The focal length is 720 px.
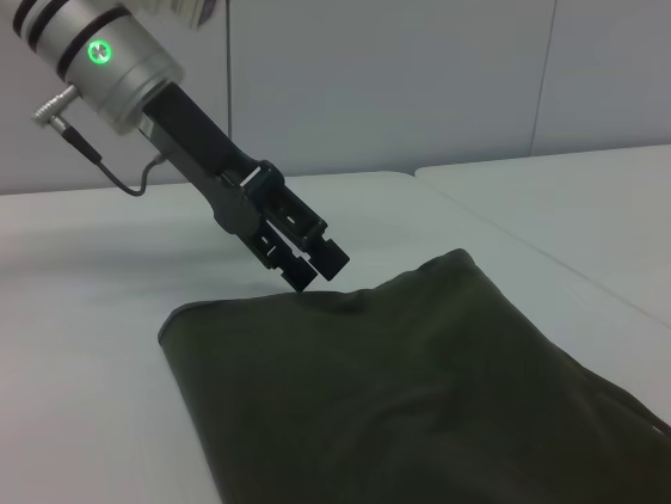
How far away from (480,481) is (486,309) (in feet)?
0.614

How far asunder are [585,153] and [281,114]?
0.433m

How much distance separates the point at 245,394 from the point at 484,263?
273mm

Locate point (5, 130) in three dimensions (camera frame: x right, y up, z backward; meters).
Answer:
(-0.318, 0.117, -0.704)

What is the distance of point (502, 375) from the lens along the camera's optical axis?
1.441 feet

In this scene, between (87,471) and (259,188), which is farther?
(259,188)

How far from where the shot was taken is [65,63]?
448mm

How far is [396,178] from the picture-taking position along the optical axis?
838mm

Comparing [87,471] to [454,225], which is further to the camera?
[454,225]

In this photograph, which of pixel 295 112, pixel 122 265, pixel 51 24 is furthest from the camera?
pixel 295 112

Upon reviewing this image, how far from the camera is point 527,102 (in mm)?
923

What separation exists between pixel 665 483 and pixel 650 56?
76.8cm

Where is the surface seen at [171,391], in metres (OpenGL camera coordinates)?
(-0.095, -0.081, -0.419)

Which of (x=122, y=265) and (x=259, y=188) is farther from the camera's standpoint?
(x=122, y=265)

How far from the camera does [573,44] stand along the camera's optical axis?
0.914 metres

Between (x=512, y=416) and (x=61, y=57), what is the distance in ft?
1.118

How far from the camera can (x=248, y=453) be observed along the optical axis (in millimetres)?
365

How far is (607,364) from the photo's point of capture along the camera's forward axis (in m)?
0.460

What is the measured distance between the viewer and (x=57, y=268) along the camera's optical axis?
1.877 feet

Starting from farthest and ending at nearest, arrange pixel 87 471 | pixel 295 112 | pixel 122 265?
1. pixel 295 112
2. pixel 122 265
3. pixel 87 471

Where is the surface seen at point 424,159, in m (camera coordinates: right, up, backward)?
(0.110, 0.114, -0.896)

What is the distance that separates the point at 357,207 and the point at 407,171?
178mm

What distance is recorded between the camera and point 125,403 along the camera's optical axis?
1.340ft
